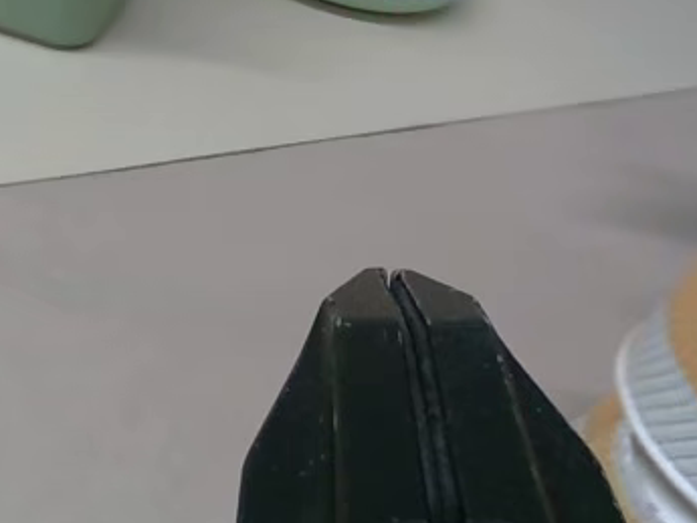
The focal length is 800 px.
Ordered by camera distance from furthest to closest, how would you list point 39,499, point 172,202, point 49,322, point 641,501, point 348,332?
point 172,202 → point 49,322 → point 39,499 → point 641,501 → point 348,332

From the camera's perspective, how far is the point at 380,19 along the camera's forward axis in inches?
20.78

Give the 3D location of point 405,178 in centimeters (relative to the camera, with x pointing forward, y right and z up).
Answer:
(39.7, 2.8, 4.1)

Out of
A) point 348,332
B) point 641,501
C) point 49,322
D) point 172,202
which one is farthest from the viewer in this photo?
point 172,202

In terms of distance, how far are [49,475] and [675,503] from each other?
0.538 feet

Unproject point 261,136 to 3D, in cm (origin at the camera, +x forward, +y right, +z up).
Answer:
(38.7, -4.2, 6.1)

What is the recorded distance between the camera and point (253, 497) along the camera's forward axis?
6.3 cm

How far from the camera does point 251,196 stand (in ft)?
1.147

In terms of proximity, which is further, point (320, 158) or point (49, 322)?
point (320, 158)

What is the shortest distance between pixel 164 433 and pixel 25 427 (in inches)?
1.62

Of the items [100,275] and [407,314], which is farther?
[100,275]

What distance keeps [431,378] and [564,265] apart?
32.3cm

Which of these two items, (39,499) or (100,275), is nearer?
(39,499)

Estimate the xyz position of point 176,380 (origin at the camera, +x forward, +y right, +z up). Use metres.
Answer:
(0.262, -0.057, -0.039)

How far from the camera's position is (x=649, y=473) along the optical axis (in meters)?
0.183

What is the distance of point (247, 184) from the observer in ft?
1.170

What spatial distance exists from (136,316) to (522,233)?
0.196 metres

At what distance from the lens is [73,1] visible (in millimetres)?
377

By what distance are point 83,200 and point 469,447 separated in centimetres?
28.1

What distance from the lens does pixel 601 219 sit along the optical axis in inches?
16.56

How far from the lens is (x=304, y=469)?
0.211 feet

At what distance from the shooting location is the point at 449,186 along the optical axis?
0.403 metres

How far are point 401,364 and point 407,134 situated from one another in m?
0.368
